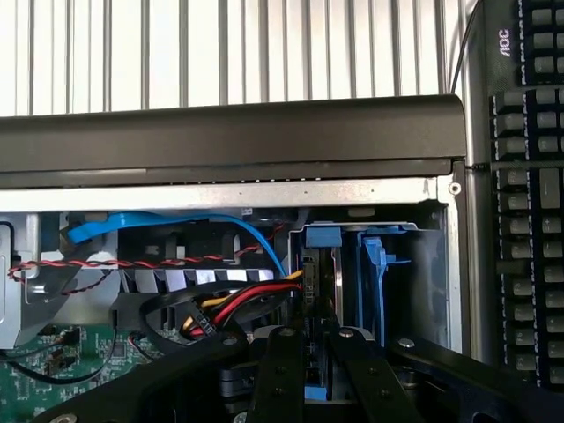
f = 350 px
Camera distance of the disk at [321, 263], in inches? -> Approximately 6.5 in.
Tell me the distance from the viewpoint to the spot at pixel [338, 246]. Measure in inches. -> It's about 6.2 in away.
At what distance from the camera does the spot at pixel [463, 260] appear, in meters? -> The camera is 0.144 m from the spot at pixel [463, 260].
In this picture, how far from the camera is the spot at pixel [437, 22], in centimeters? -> 32.1 cm, roughly.
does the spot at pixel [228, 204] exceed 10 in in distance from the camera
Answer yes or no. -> No.
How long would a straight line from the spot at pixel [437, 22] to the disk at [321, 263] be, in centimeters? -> The distance is about 28.7 cm.
